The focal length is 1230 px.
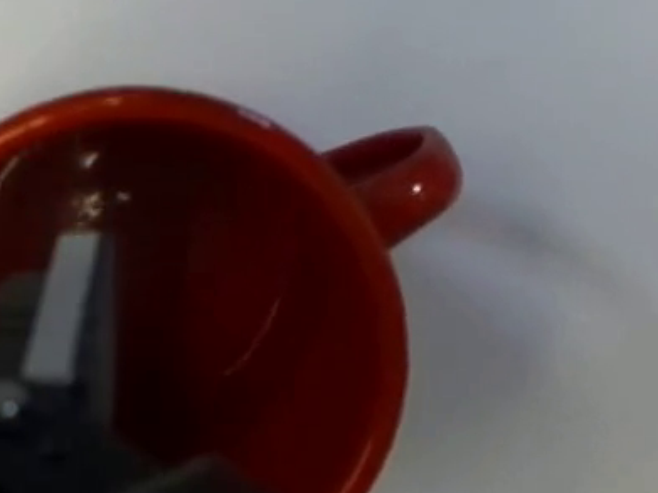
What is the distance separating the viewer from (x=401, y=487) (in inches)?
12.14

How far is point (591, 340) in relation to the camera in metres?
0.308

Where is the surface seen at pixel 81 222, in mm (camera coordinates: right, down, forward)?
(-51, -5, 250)

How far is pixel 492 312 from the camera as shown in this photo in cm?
30.2

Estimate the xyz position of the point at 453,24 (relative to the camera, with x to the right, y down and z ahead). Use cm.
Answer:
(2.8, -5.1, 28.6)

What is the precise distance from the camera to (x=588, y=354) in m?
0.308

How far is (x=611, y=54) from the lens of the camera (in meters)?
0.293

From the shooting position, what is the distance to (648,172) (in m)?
0.301

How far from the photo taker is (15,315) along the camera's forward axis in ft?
0.441

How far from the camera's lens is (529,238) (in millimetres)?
300

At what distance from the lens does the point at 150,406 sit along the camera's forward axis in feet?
0.875

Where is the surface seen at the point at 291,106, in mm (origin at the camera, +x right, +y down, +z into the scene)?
(-9, -32, 284)
